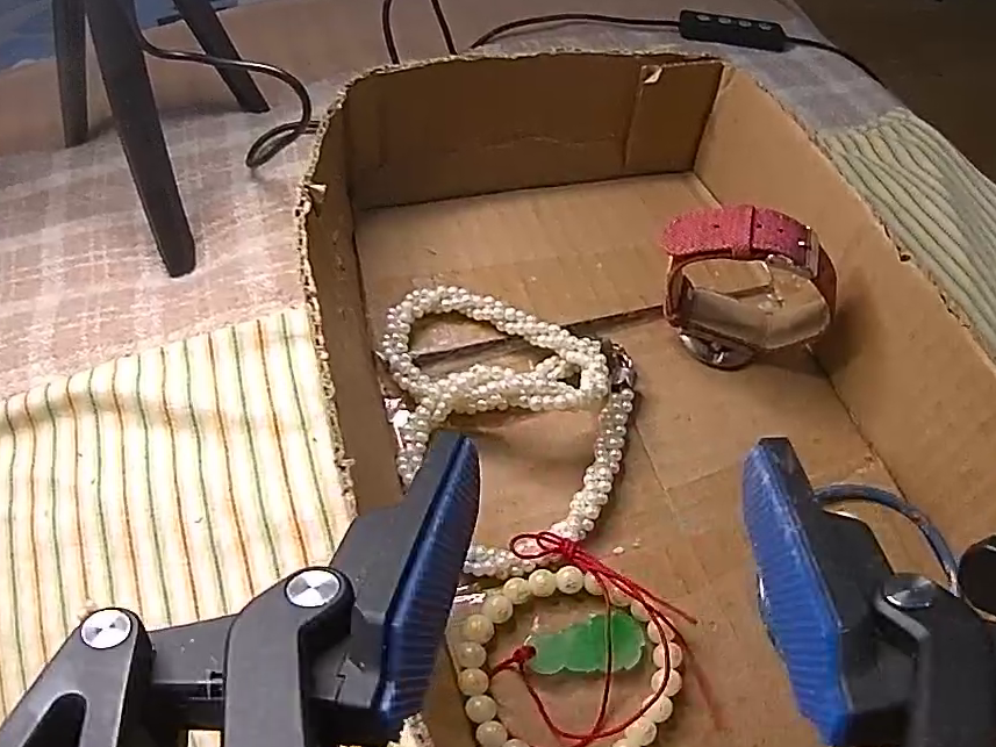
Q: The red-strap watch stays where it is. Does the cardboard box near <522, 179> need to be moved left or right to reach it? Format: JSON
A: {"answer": "right"}
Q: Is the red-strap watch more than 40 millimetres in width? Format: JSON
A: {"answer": true}
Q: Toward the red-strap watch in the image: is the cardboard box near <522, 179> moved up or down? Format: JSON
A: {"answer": "down"}
